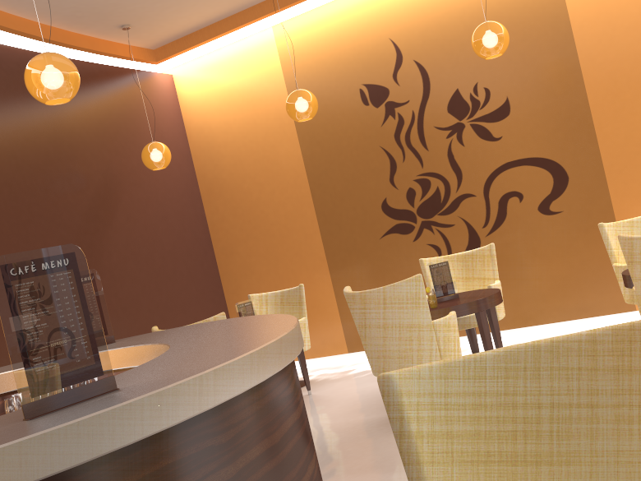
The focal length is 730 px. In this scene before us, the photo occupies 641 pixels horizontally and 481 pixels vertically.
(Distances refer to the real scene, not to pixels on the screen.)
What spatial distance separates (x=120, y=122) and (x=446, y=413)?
689 cm

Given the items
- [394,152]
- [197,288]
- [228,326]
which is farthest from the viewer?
[197,288]

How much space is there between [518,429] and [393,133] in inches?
237

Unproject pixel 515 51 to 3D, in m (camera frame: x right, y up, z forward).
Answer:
(1.87, 1.81, 6.94)

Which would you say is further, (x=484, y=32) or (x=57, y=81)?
(x=484, y=32)

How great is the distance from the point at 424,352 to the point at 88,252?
12.4 ft

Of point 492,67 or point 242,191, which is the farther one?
point 242,191

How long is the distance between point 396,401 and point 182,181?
287 inches

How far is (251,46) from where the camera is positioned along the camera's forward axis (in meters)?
8.39

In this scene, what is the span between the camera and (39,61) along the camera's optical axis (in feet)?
13.5

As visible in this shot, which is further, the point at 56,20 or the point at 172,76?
the point at 172,76

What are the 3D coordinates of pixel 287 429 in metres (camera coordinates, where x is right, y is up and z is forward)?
(-0.11, -0.62, 2.38)

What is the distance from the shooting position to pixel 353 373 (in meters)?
7.45

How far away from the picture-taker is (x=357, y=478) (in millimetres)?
4177

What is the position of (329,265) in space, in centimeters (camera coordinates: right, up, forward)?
(10, -29, 821)

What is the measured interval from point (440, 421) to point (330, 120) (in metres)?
6.43

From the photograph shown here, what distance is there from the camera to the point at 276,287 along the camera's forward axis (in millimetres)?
8584

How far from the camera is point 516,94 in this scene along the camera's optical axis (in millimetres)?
6984

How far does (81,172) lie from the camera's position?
289 inches

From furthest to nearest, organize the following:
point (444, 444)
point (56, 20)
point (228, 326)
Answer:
point (56, 20), point (228, 326), point (444, 444)

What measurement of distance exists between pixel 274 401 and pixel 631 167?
5300 millimetres

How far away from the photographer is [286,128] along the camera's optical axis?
27.2 feet

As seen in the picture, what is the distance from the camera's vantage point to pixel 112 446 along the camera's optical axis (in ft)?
5.58
